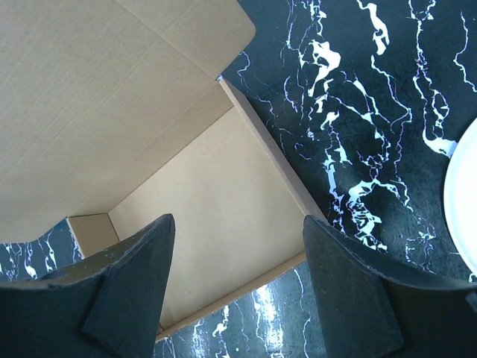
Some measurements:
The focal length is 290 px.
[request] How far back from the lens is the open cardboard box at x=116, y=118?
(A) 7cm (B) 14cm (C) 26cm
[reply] (C)
